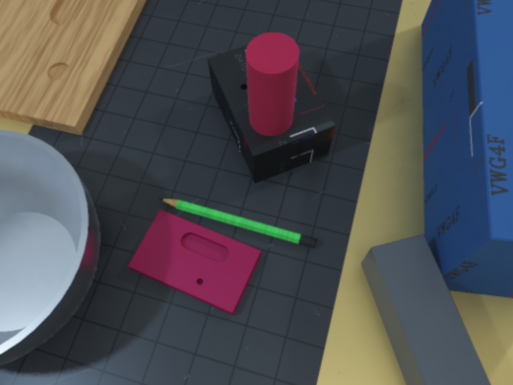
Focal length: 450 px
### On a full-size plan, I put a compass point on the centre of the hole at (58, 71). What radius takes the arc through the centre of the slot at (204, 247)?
Approximately 20.8 cm

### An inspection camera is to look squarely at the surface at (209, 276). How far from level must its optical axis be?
Approximately 90°

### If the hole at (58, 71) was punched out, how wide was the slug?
Approximately 1.9 cm

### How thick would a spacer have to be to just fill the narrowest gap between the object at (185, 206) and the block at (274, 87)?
Approximately 3.2 cm

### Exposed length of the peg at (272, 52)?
Approximately 6.4 cm

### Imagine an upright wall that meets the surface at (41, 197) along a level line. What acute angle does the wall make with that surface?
Approximately 44°

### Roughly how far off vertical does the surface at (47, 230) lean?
Approximately 90°

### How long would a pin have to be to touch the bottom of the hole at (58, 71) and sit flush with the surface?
Approximately 0.3 cm

